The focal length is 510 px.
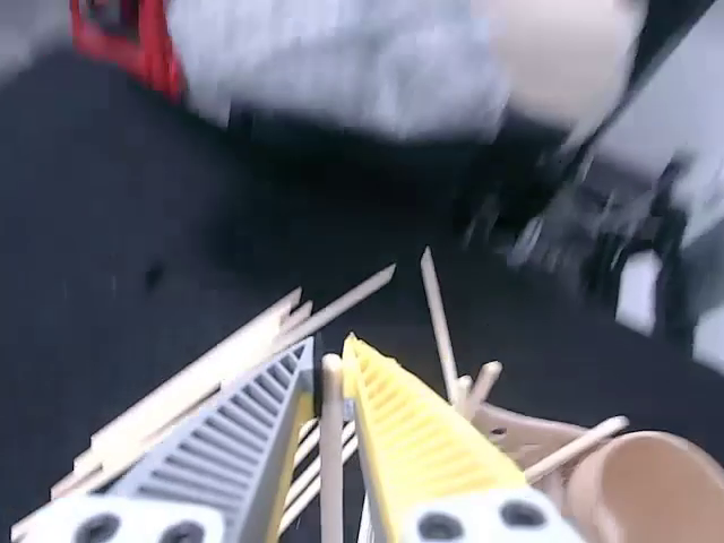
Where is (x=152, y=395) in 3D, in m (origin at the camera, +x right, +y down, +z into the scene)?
(-0.153, 0.101, 0.399)

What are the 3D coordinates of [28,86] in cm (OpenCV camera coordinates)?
(-34.4, -19.1, 55.2)

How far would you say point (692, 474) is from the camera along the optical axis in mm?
271

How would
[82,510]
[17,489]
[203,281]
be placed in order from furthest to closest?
[203,281], [17,489], [82,510]

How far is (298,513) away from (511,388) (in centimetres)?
21.9

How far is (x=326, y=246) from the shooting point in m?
0.518

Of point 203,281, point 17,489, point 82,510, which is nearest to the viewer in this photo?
point 82,510

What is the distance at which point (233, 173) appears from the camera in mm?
545

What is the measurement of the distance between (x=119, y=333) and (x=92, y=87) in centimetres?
30.9

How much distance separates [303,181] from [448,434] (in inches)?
19.09

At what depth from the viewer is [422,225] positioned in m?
0.564

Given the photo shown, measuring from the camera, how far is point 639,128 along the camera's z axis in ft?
5.492

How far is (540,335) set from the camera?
20.16 inches

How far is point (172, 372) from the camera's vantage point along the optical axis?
1.353 ft

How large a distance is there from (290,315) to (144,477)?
38.2 cm

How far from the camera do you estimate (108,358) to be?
40.8cm

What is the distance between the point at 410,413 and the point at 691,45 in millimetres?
1776

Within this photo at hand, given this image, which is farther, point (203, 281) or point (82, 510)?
point (203, 281)

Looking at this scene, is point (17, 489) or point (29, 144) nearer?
point (17, 489)

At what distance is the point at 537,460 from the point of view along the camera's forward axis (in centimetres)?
31.2

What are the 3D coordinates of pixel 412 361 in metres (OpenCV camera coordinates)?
(0.057, 0.087, 0.464)

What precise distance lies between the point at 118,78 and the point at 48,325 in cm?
31.6

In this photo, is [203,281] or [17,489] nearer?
[17,489]
